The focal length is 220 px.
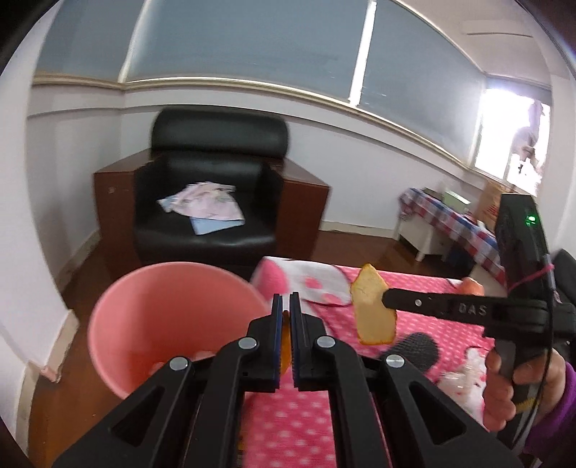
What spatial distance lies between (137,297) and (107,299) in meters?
0.06

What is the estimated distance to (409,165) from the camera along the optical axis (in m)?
1.60

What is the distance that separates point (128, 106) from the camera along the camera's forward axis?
0.93 m

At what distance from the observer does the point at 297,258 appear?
0.91 m

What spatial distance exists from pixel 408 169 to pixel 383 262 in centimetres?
84.8

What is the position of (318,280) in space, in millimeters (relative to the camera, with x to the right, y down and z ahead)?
(56, 62, 378)

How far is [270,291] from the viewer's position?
1.090 feet

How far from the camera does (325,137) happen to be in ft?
4.54

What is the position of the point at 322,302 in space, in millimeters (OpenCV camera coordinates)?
(56, 90, 337)

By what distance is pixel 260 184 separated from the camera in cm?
110.9

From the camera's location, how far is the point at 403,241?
1932mm

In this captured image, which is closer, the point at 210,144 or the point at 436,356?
the point at 436,356

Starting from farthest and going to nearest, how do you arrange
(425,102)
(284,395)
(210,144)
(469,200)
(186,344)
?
(469,200), (425,102), (210,144), (186,344), (284,395)

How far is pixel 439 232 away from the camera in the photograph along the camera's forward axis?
154.6cm

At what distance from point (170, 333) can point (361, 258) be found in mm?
1429

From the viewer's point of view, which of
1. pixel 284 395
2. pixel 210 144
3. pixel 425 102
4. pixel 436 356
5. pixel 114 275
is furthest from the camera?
pixel 425 102

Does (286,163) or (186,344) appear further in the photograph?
(286,163)

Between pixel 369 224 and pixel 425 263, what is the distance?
2.066 feet

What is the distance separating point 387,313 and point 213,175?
43.27 inches

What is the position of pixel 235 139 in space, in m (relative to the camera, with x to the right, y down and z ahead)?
(-0.277, -0.580, 1.103)

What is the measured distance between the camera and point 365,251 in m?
1.64

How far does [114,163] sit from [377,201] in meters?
1.82

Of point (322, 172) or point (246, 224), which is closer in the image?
point (246, 224)
